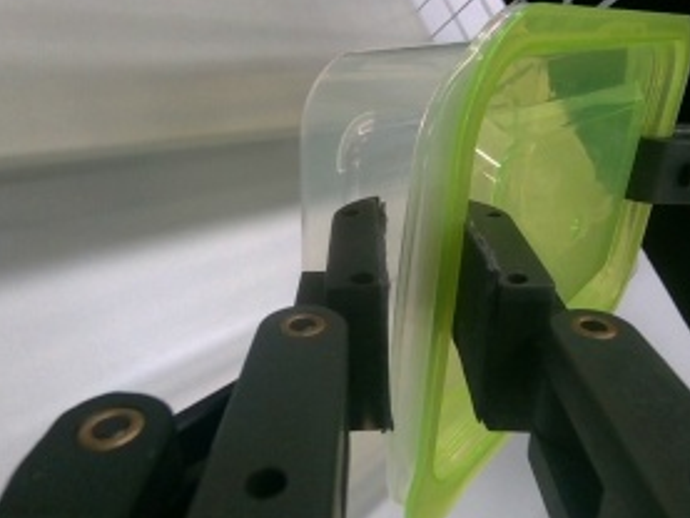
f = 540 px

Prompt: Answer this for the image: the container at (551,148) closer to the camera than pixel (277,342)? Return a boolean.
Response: false

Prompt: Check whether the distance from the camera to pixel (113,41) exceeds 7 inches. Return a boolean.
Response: true

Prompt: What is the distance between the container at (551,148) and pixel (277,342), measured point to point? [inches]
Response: 5.6 inches

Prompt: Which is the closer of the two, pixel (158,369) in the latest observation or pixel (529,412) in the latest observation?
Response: pixel (529,412) in the latest observation

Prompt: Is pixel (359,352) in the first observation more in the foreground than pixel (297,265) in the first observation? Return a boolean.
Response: true

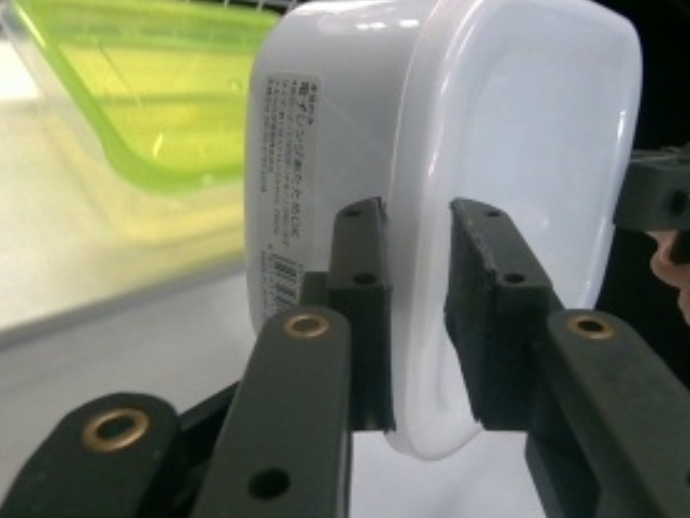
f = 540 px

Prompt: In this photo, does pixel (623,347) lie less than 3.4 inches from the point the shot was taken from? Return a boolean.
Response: true

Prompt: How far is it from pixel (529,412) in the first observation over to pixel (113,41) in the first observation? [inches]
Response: 9.8 inches

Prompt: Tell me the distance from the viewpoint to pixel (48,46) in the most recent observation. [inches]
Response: 7.8 inches

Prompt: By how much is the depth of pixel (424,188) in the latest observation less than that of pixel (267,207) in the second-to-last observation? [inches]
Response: 7.0 inches

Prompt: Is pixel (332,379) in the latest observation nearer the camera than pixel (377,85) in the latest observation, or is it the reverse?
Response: pixel (332,379) in the latest observation

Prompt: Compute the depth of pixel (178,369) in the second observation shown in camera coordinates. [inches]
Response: 15.9 inches

